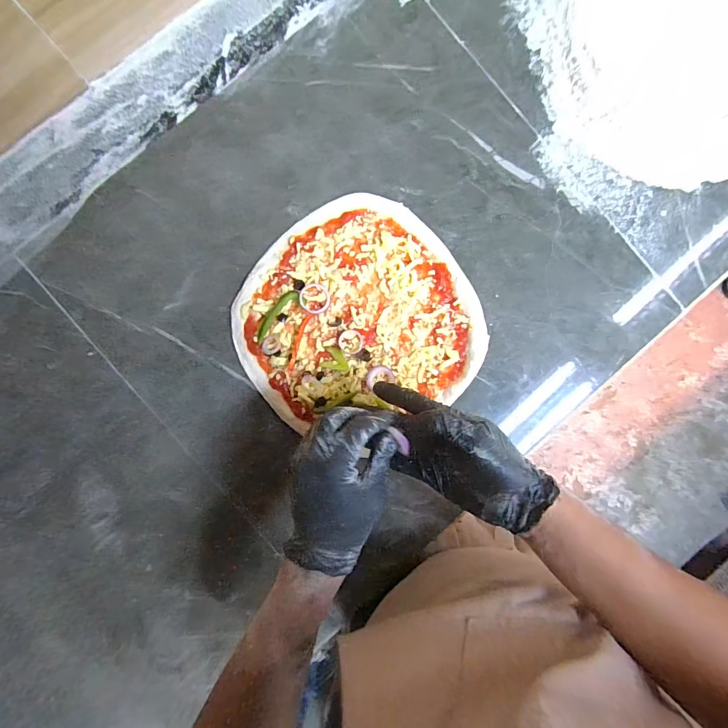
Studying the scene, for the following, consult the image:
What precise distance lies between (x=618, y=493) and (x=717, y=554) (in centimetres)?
44.8

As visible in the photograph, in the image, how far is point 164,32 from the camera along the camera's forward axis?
47.4 centimetres

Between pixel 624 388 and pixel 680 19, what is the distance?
1.270 meters

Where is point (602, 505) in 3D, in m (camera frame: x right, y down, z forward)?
(0.911, 0.542, 1.443)

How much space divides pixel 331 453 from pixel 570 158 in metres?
0.485

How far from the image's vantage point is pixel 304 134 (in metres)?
0.480

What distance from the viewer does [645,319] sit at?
48.6cm

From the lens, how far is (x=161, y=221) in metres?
0.462

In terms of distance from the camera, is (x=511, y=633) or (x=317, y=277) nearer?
(x=511, y=633)

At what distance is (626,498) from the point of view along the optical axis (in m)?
1.445

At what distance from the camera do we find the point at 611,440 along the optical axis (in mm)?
1466

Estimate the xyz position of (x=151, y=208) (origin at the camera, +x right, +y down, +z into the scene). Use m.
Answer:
(-0.260, -0.190, 0.461)

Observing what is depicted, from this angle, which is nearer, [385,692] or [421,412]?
[385,692]

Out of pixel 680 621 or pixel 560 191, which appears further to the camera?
pixel 560 191

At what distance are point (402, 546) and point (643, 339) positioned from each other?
1.340 feet

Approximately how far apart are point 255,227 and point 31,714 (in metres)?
0.665

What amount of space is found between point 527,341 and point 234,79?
0.498m

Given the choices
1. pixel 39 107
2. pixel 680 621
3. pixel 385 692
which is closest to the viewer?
pixel 385 692

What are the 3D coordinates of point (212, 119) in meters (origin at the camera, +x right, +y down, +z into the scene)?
(-0.189, -0.304, 0.469)

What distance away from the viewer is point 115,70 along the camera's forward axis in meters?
0.466

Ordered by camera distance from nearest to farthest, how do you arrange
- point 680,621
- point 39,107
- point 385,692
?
point 385,692
point 680,621
point 39,107

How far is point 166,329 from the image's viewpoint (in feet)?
1.535

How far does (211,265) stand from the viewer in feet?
1.538
